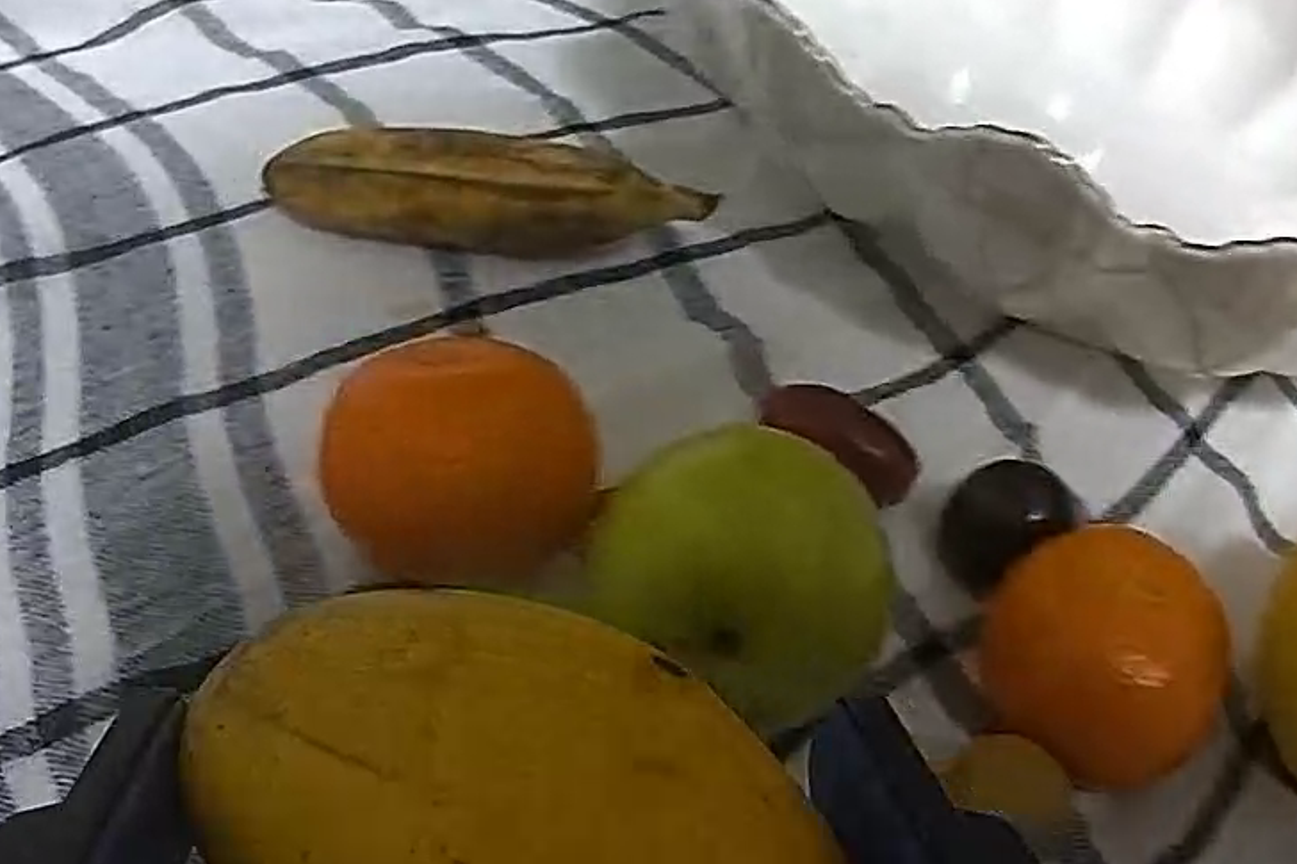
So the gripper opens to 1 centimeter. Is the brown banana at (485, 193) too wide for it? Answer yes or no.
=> yes
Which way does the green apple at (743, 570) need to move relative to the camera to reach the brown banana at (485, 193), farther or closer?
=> farther
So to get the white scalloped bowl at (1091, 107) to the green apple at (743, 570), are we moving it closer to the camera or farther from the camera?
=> closer
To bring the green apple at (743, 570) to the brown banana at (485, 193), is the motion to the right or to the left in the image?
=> left
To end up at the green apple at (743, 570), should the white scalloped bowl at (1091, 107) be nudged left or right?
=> left
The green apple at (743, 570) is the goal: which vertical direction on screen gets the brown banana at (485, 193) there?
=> down
